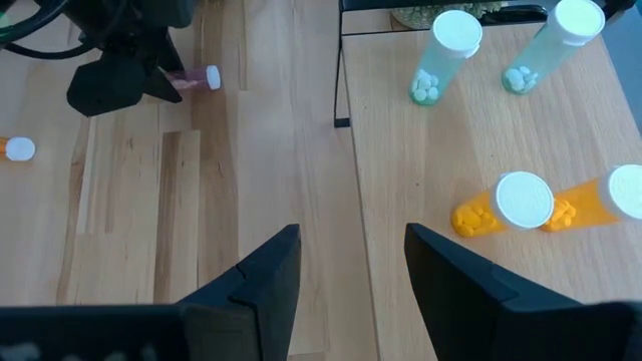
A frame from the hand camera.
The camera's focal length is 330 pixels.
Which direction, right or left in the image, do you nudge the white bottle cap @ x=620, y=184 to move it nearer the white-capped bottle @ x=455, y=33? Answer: left
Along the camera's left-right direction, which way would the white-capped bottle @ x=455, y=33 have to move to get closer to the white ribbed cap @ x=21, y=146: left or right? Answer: left
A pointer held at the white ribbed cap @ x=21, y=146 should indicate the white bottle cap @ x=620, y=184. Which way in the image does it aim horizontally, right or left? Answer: right
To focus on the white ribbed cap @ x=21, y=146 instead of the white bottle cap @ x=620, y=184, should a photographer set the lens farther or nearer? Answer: farther
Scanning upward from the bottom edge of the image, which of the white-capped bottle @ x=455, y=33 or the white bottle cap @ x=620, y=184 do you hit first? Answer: the white bottle cap
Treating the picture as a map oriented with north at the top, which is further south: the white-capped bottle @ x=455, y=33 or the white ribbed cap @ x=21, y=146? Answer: the white ribbed cap
